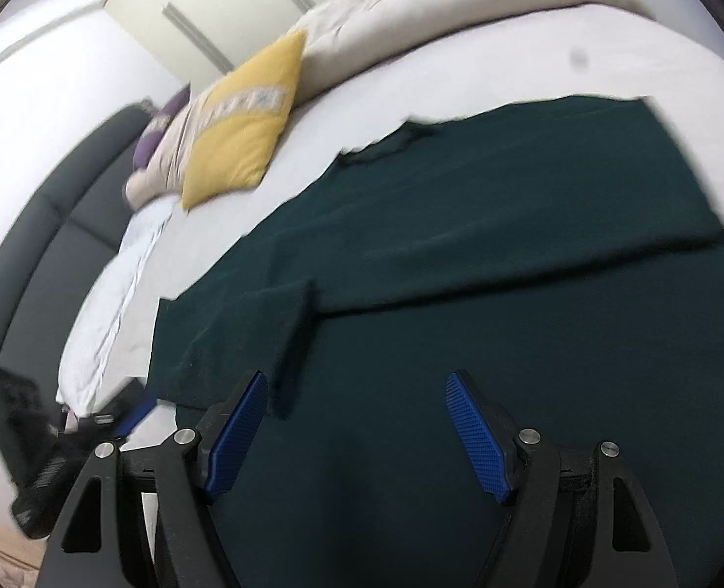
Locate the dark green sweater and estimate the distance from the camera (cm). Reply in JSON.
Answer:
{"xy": [487, 285], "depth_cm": 16.7}

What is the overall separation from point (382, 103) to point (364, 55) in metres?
0.272

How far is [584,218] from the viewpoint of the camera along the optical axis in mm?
149

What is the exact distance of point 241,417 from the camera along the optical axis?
0.083 m

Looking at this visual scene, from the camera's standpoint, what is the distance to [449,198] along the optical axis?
0.223 meters

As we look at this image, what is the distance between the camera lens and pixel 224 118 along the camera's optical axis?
55.8cm

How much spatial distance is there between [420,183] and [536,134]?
0.116 m

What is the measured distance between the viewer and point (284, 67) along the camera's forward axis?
20.99 inches

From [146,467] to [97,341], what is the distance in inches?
38.05

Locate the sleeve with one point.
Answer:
[247,324]

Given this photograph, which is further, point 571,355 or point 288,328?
point 288,328

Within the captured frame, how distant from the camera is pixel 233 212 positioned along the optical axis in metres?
0.526

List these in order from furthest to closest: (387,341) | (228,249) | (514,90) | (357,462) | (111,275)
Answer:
1. (111,275)
2. (228,249)
3. (514,90)
4. (387,341)
5. (357,462)

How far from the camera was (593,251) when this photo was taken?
13.8cm

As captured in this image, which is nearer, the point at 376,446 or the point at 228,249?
the point at 376,446

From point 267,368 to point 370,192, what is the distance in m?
0.190

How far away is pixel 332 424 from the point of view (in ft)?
0.545

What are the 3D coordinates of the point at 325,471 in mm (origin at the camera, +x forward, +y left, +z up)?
(151, 20, -100)

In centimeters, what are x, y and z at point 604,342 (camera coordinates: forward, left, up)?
(11.8, -12.4, -2.4)
